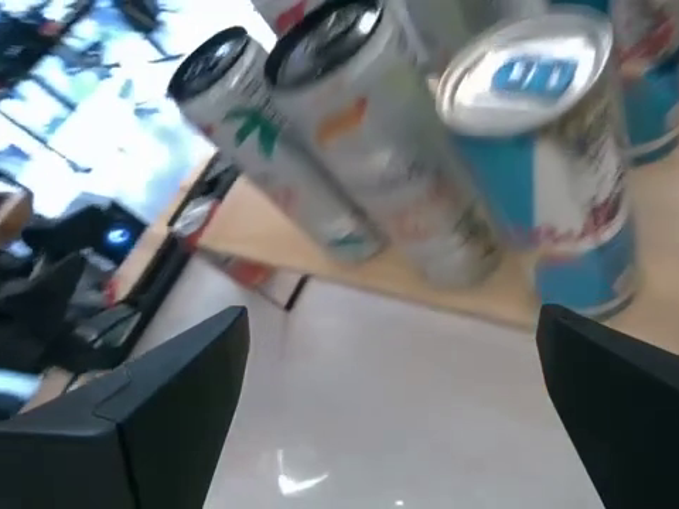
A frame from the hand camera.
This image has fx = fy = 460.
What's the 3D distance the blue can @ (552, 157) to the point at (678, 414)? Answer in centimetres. About 9.5 centimetres
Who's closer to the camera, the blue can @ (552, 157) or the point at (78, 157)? The blue can @ (552, 157)
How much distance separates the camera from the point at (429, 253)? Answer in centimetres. About 24.5 centimetres
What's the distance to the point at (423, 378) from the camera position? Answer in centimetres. About 43.8 centimetres
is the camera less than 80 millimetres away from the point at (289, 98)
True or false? False
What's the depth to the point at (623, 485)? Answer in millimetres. About 76 millimetres
